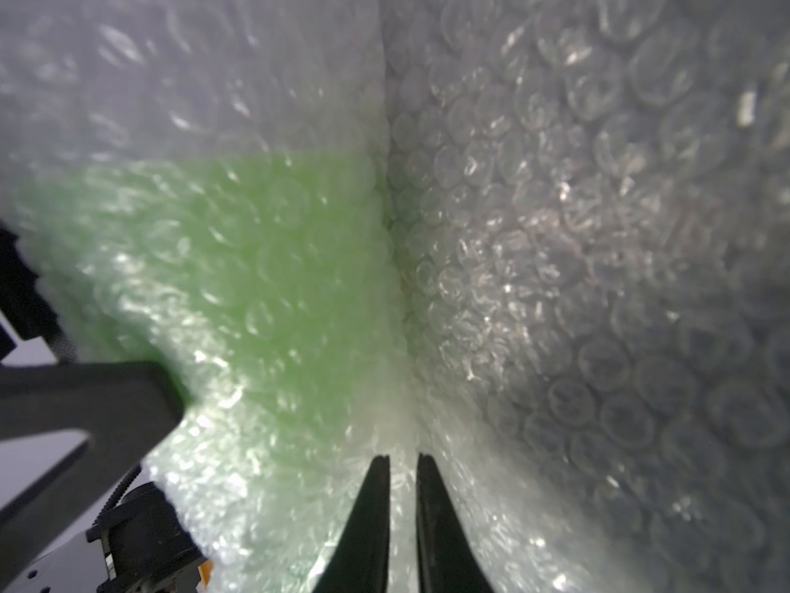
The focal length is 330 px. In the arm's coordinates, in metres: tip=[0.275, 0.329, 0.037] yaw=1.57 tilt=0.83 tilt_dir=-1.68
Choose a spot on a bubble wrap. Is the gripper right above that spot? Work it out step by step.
Bubble wrap: pixel (628, 180)
Spot straight below the gripper: (467, 423)
Offset right in the image ≈ 0.033 m
Offset up in the image ≈ 0.078 m
Image right, in the arm's axes = (cos(yaw), sin(yaw)) = (cos(1.57), sin(1.57)) = (0.001, 1.000)
Image up, in the arm's axes = (-sin(yaw), cos(yaw)) = (-1.000, 0.001)
Move = offset right × image right + offset up × image up = 0.033 × (0.001, 1.000) + 0.078 × (-1.000, 0.001) = (-0.078, 0.033) m
Target = tip + move = (0.275, 0.329) + (-0.078, 0.033) = (0.197, 0.362) m
Length of the move = √((-0.078)² + 0.033²) = 0.085 m
Lined up (within 0.02 m)? 0.085 ≥ 0.02, so no
